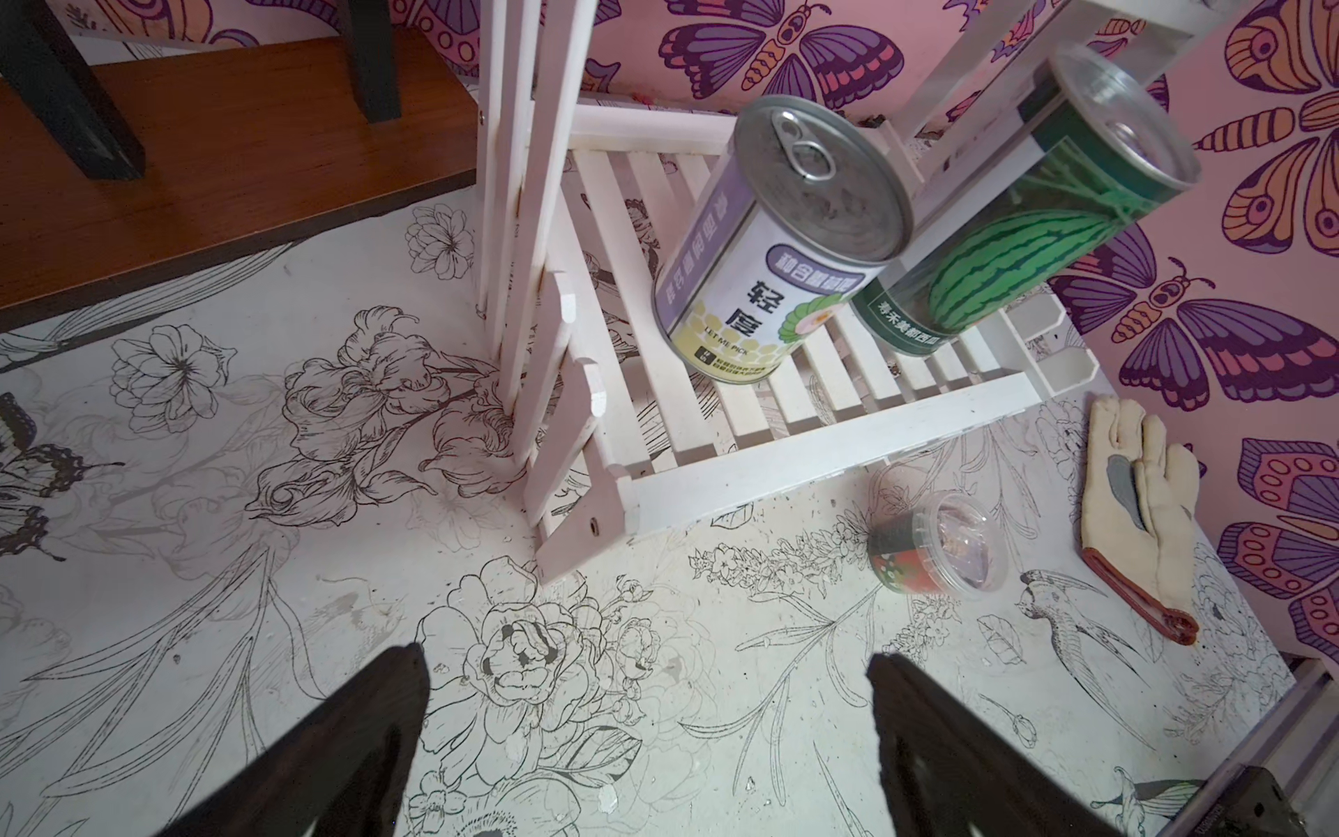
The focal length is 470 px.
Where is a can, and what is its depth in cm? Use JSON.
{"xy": [802, 216], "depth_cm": 15.6}
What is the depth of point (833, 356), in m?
0.251
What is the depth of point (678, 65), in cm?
50.0
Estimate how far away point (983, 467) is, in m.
0.452
